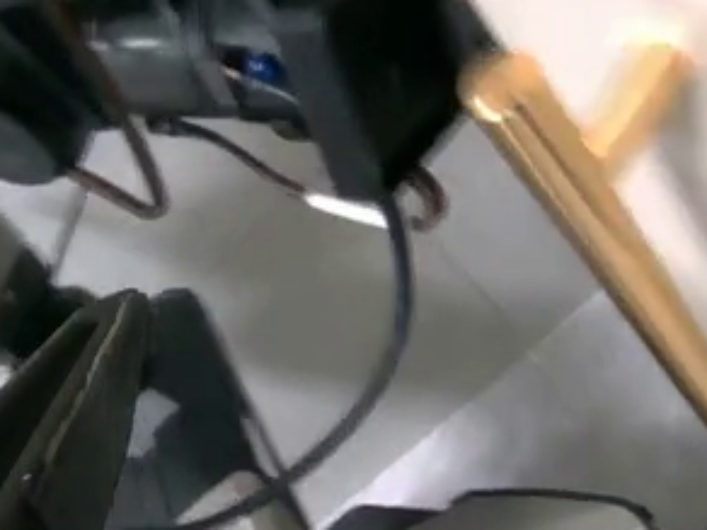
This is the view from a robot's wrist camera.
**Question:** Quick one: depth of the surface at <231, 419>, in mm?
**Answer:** 516 mm

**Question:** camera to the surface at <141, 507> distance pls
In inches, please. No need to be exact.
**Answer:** 20 in

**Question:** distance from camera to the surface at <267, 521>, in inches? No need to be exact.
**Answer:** 18 in

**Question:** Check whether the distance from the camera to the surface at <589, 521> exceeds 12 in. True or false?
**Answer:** True

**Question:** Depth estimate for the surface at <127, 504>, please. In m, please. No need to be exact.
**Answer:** 0.51 m

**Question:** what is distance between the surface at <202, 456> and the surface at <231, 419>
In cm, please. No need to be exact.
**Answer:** 3 cm

